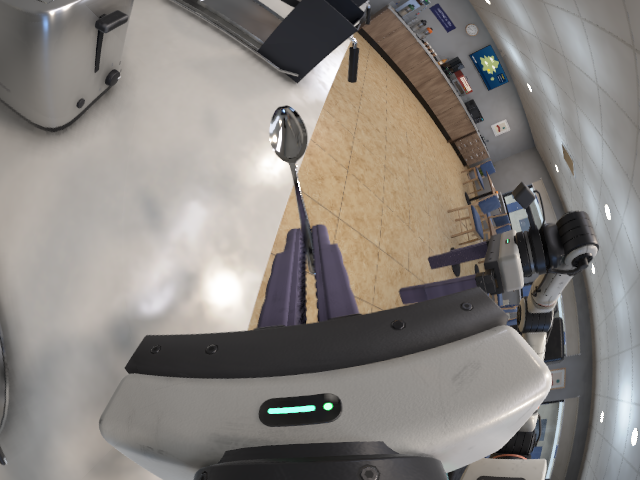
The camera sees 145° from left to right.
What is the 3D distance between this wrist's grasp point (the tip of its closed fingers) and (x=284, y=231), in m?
1.347

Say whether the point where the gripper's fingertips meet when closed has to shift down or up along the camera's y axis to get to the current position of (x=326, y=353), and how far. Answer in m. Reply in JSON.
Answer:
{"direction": "down", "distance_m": 0.031}

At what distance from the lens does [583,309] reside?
298.5 cm

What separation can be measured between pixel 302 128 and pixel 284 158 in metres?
0.027

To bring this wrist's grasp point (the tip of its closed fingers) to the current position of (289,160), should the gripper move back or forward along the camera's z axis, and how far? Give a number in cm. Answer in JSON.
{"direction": "back", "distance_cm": 2.5}

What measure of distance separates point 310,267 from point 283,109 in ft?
0.428

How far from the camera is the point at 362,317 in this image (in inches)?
2.99

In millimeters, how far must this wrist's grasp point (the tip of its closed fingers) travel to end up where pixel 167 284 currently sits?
181

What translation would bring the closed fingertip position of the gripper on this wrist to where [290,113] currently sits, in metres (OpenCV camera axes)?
(-0.013, -0.097, -0.033)

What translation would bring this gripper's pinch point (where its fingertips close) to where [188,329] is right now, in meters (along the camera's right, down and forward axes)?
(-0.145, 0.105, 0.048)

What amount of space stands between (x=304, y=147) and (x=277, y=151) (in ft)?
0.068

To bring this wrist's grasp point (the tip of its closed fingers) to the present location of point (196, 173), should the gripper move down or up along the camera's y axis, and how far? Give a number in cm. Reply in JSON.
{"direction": "up", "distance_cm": 9.1}

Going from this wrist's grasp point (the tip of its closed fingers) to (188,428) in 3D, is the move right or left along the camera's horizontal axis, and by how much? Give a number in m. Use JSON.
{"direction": "left", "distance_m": 0.022}

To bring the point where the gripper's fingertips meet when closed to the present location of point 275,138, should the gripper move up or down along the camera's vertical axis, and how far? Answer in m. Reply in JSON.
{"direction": "up", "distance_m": 0.078}

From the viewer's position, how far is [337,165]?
81.85 inches

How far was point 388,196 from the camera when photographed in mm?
2544

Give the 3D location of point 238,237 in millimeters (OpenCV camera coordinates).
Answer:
(-111, -3, 333)

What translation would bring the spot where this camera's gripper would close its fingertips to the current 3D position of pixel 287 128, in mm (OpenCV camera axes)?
(-16, -87, -26)

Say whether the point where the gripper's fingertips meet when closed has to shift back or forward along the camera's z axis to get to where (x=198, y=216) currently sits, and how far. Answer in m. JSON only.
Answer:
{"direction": "forward", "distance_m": 0.092}

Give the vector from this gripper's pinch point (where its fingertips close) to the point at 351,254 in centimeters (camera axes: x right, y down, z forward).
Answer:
(24.9, 11.0, 169.9)
